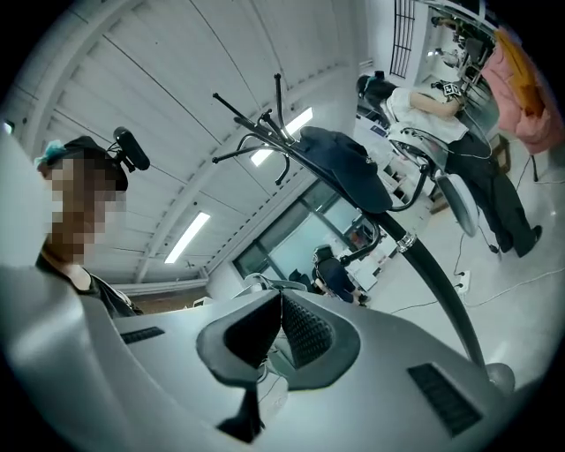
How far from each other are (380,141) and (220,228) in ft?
14.967

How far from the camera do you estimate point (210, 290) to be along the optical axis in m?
3.367

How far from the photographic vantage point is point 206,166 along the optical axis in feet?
5.113

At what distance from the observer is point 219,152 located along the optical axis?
1.541m

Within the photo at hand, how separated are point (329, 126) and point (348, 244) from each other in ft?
9.087

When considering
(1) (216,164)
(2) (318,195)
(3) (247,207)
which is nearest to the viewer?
(1) (216,164)

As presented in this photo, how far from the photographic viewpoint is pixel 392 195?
2.161 meters

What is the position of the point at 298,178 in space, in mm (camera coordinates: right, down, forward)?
(434, -1175, 3267)

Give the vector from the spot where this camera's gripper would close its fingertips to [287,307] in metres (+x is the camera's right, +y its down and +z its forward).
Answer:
(0.011, 0.011, -0.013)

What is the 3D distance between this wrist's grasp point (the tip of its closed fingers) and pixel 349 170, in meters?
0.233

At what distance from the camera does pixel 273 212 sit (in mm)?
3337

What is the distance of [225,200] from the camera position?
2.379 metres

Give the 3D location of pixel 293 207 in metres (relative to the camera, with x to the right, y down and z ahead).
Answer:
(0.320, -0.465, 3.583)

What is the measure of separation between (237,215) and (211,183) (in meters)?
1.165

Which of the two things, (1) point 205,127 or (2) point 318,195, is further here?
(2) point 318,195

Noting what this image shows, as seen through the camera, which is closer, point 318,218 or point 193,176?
point 193,176

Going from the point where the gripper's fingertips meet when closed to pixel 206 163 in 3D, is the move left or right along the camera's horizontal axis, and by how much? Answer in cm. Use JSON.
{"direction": "left", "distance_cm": 101.0}

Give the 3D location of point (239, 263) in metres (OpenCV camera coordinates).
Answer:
(-1.205, 1.105, 3.657)

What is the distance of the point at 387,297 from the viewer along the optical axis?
61.91 inches

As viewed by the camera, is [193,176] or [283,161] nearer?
[193,176]

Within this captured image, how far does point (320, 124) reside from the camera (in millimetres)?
2338

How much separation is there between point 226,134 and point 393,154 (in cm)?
345.3

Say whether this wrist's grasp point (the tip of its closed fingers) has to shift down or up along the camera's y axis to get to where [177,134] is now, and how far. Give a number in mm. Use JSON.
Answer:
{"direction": "up", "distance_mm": 1058}

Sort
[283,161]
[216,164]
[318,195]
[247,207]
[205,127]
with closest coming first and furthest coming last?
1. [205,127]
2. [216,164]
3. [283,161]
4. [247,207]
5. [318,195]

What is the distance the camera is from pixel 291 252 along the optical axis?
3.317 meters

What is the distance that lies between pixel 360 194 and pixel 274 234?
132.31 inches

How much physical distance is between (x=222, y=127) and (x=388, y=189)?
9.810ft
